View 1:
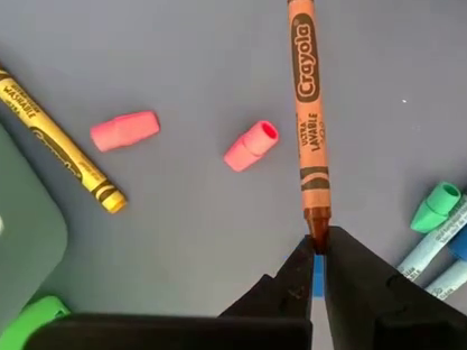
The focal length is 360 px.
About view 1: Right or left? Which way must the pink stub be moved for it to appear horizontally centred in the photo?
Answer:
right
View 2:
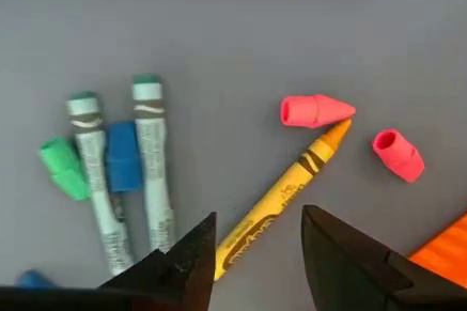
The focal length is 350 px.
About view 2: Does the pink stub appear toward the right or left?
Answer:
right
